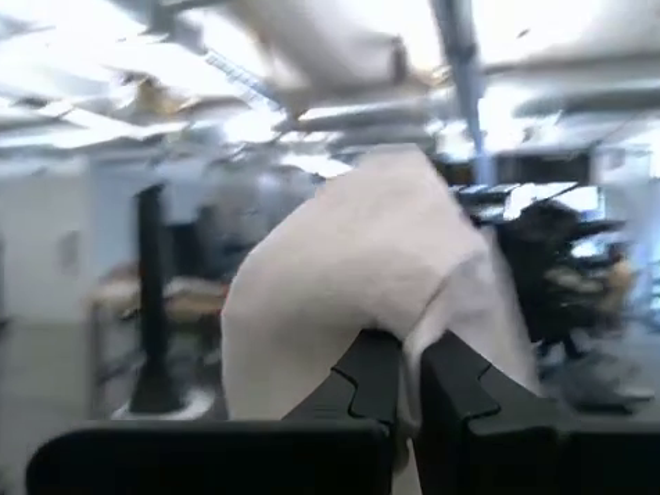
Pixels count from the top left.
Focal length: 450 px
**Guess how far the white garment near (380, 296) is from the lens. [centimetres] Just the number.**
9.3

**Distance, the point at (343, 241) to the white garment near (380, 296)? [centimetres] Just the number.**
1.8

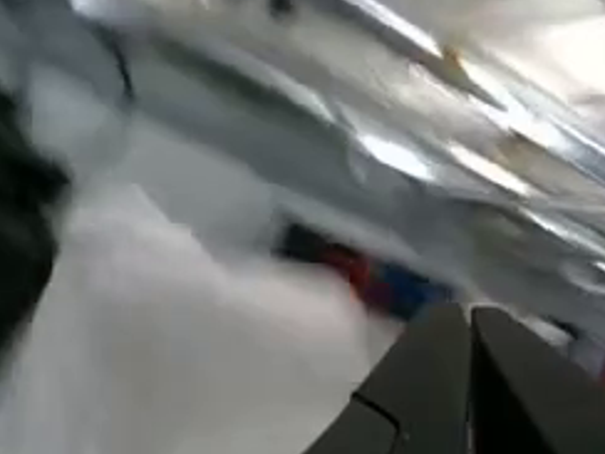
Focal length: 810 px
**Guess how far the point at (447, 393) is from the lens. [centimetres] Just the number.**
7.6

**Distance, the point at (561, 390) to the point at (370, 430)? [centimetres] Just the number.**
2.0

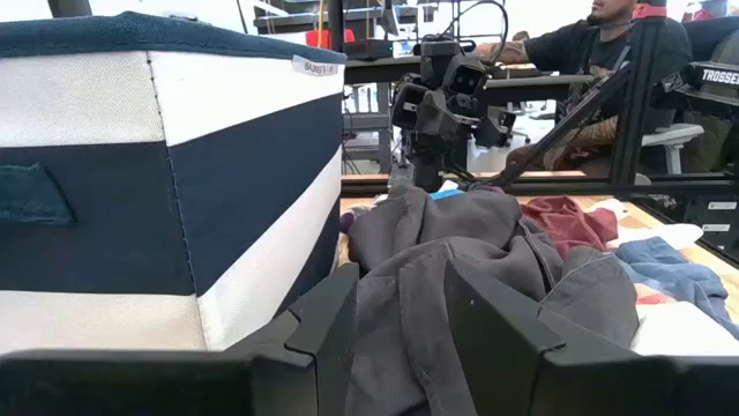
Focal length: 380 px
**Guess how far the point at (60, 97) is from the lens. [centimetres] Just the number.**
12.1

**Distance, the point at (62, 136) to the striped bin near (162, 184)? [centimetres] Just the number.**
3.5

